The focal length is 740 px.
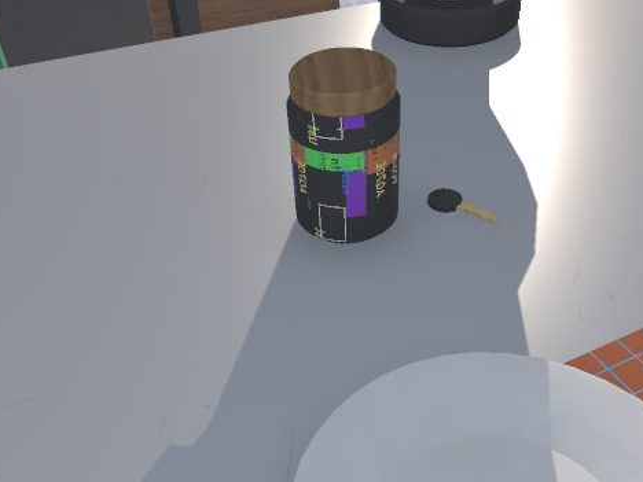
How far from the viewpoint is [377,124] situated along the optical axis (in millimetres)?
426

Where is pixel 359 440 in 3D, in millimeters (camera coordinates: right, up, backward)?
(18, -94, -347)

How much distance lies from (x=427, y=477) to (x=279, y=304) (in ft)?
0.47

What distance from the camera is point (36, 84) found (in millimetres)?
682

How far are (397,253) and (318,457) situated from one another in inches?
6.74

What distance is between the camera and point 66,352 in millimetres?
419

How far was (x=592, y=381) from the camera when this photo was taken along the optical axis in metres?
0.36

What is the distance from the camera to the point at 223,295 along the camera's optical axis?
449mm

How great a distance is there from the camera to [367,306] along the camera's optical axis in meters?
0.44

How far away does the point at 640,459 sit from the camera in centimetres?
33.4

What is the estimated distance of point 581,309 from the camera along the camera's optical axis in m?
0.43

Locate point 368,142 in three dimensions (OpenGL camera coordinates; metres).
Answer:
(0.027, 0.057, -0.430)
